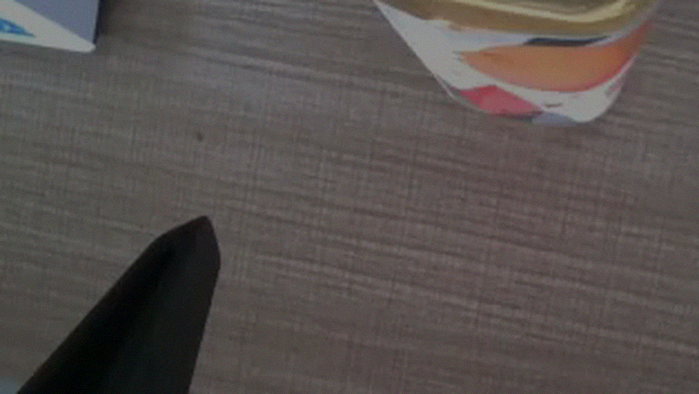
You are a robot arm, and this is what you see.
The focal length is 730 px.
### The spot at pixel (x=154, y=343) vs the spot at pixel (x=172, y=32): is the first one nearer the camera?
Yes

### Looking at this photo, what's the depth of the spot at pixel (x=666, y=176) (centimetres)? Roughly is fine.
About 24 centimetres

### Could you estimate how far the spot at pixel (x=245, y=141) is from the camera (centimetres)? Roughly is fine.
About 28 centimetres

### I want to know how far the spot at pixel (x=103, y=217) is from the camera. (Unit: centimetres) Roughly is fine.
About 29 centimetres

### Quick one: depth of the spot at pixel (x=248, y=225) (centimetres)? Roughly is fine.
About 28 centimetres

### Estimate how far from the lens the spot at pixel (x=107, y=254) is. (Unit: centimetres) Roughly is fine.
About 29 centimetres

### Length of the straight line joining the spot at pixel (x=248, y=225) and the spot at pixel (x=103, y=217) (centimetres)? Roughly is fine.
About 6 centimetres

